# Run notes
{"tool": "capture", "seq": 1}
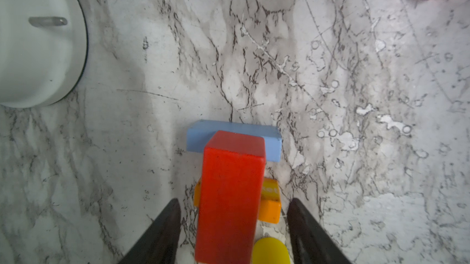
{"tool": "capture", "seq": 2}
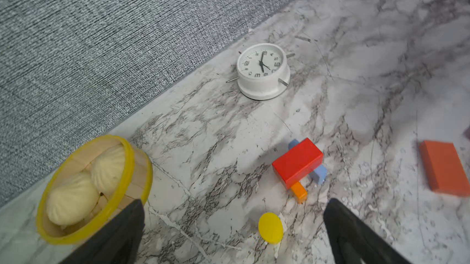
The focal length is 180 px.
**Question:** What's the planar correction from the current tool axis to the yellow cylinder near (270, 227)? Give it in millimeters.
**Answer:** right 48 millimetres, then down 139 millimetres

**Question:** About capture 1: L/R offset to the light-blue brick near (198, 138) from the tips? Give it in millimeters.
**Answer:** left 21 millimetres

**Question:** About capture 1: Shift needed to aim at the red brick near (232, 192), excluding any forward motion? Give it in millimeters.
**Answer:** right 1 millimetre, then up 15 millimetres

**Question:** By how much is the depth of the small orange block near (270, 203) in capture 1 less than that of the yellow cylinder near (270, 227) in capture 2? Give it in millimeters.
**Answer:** 107 millimetres

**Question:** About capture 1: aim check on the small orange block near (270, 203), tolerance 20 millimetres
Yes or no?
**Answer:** no

